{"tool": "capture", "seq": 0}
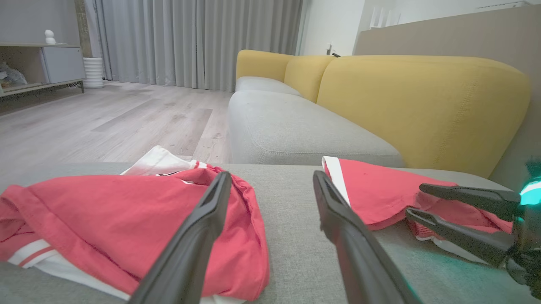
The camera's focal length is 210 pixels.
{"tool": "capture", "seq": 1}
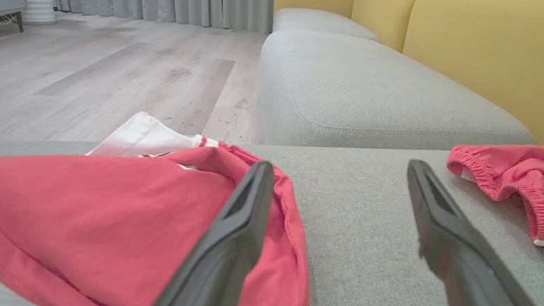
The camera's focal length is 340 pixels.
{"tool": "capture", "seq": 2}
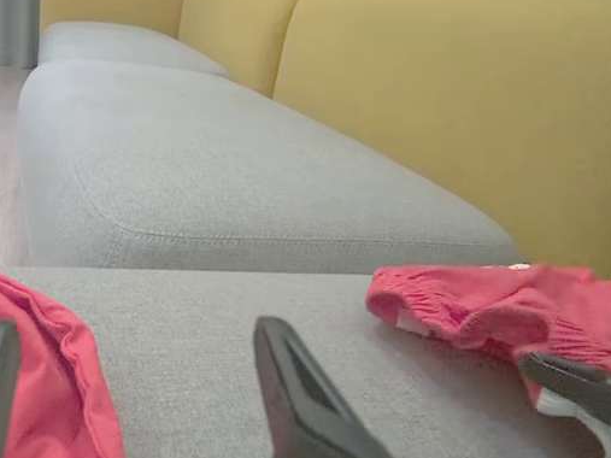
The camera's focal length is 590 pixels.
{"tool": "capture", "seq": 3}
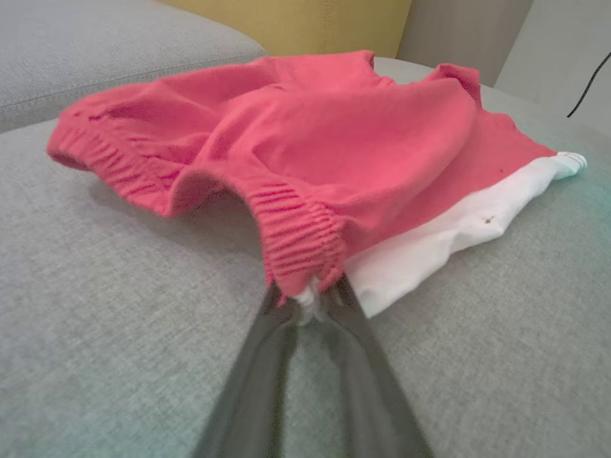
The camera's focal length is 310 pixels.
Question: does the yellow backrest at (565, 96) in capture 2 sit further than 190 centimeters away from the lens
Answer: no

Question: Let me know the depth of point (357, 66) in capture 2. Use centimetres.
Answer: It's 131 centimeters away.

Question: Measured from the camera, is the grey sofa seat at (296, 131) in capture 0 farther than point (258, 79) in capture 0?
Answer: no

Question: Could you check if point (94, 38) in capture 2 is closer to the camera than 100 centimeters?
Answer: no

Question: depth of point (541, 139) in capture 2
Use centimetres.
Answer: The depth is 88 centimeters.

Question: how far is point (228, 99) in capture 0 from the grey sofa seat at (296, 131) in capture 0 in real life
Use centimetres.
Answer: ~234 centimeters

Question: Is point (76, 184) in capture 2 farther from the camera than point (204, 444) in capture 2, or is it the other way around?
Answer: My answer is point (76, 184) in capture 2.

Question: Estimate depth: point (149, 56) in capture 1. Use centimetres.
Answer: Somewhere near 225 centimeters.

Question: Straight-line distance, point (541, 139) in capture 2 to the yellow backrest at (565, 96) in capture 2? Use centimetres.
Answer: That's roughly 6 centimeters.

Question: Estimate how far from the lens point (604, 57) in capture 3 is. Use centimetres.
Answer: Maybe 71 centimeters.

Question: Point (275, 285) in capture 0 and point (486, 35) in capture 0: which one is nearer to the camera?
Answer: Point (275, 285) in capture 0 is in front.

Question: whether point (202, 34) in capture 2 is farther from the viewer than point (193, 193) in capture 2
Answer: yes

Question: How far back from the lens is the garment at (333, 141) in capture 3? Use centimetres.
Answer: Roughly 16 centimeters from the viewpoint.

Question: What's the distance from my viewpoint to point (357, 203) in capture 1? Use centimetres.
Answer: I'd say 30 centimeters.

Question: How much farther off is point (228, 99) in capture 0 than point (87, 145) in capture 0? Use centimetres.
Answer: Roughly 164 centimeters.

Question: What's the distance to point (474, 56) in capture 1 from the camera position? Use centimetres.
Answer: Point (474, 56) in capture 1 sits about 96 centimeters away.

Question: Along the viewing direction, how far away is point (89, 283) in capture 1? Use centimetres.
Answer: Estimated at 19 centimeters.

